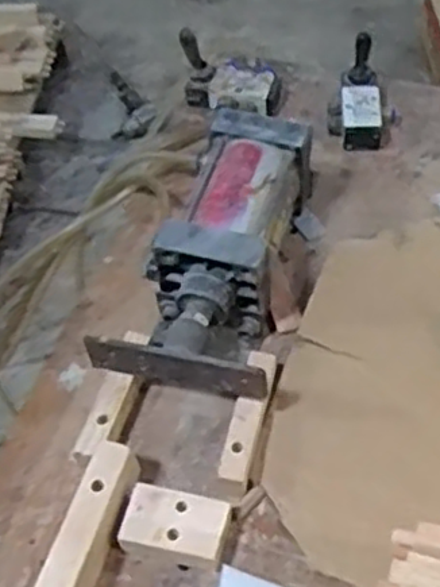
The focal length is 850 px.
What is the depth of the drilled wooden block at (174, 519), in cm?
65.5
